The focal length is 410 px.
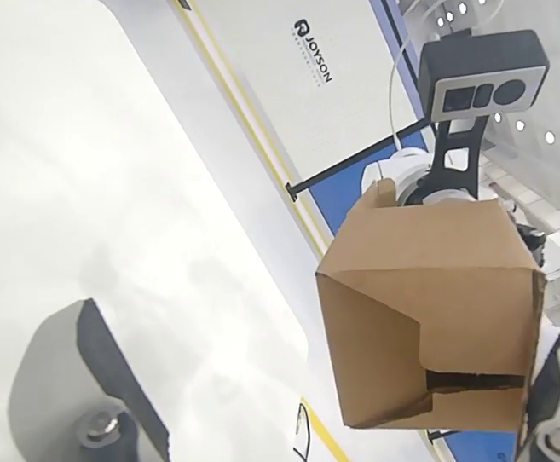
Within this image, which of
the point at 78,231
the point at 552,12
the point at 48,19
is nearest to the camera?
the point at 78,231

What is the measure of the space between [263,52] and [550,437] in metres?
3.175

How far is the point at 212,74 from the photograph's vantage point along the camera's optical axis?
2923mm

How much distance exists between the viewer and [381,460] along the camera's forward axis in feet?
7.840

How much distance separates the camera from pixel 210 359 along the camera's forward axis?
1.505ft

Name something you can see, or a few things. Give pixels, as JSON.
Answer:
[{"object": "carton", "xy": [429, 314]}]

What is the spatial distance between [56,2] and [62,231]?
294mm

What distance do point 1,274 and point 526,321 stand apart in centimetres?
32.3

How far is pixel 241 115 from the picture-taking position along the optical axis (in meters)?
3.067

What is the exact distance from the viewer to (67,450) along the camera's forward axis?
0.252 feet

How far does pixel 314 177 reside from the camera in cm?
318.6

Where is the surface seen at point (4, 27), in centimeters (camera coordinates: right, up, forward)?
(-24.3, 17.9, 41.8)

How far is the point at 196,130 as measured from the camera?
228.7cm

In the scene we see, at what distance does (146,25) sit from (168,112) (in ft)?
6.393

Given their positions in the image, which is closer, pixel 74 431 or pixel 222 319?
pixel 74 431

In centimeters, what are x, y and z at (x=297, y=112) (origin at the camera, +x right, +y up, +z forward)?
(12.8, 82.0, 307.2)

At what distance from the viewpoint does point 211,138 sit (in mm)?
2442

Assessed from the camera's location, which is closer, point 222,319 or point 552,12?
point 222,319
